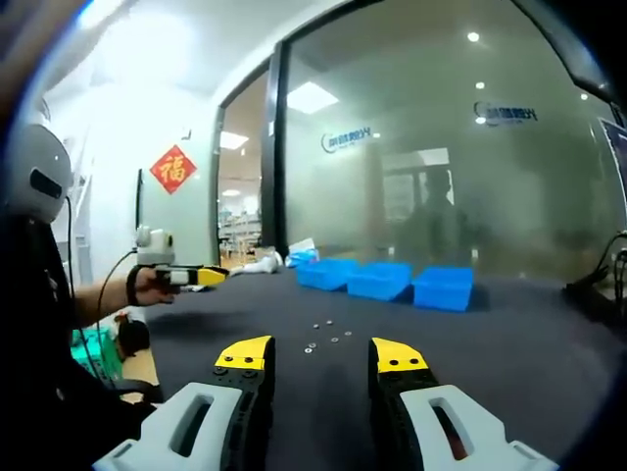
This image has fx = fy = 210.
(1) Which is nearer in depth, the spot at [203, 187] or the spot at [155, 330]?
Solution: The spot at [155, 330].
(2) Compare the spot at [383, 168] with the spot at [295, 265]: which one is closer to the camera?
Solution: The spot at [383, 168].
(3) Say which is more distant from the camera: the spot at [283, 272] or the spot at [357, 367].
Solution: The spot at [283, 272].
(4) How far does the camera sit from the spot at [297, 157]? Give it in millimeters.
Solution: 969 mm.
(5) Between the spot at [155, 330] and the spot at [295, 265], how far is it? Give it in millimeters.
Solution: 618 mm.
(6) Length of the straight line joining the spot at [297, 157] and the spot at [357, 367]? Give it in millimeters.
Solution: 964 mm.
